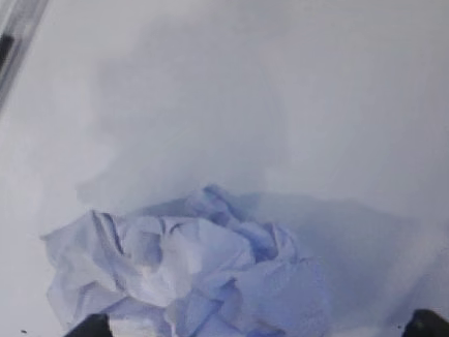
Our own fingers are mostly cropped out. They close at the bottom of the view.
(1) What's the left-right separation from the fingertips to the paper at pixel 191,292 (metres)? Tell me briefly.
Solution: Roughly 0.017 metres to the left.
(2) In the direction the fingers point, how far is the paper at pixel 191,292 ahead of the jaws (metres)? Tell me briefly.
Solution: 0.016 metres from the fingertips.
